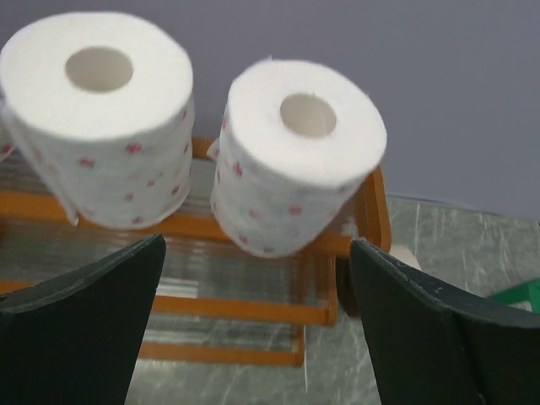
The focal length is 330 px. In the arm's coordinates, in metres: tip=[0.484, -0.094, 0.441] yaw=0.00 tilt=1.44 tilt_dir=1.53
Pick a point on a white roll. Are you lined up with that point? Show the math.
White roll: pixel (300, 143)
Where the gripper would land if it went straight down: (200, 354)
Offset right in the image ≈ 0.026 m
Offset up in the image ≈ 0.072 m
Image right, in the arm's axes = (cos(yaw), sin(yaw)) = (cos(0.00), sin(0.00)) = (1.000, 0.000)
Image up, in the arm's axes = (-sin(yaw), cos(yaw)) = (0.000, 1.000)
Move = offset right * image right + offset up * image up = 0.026 * (1.000, 0.000) + 0.072 * (0.000, 1.000) = (0.026, 0.072) m
Goal = tip + move = (0.484, -0.094) + (0.026, 0.072) = (0.510, -0.022) m
Distance to move = sqrt(0.026^2 + 0.072^2) = 0.077 m
Lined up (within 0.02 m)? 0.077 >= 0.02, so no
